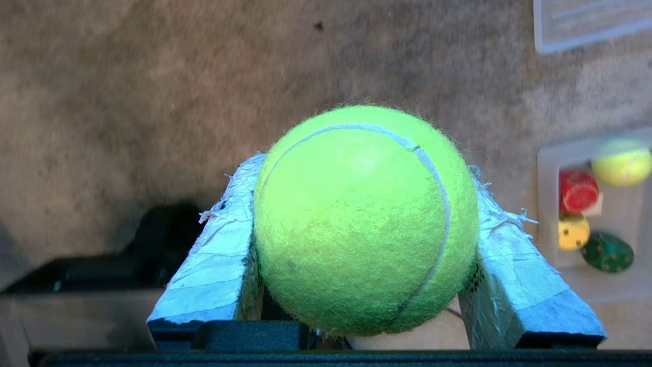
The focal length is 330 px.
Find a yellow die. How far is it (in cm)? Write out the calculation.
Position in the image: (573, 230)
Edges: (574, 217), (574, 250)
Apparent size = 250 - 217 = 33 px
Actual size ~ 5.4 cm
Distance = focal length * actual size / apparent size = 330 * 5.4 / 33 = 54.0 cm
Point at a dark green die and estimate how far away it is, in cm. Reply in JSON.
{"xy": [607, 252], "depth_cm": 53.2}
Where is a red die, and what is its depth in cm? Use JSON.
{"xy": [578, 190], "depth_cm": 48.8}
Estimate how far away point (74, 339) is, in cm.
40.9
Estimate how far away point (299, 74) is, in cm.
50.3
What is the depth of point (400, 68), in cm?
48.4
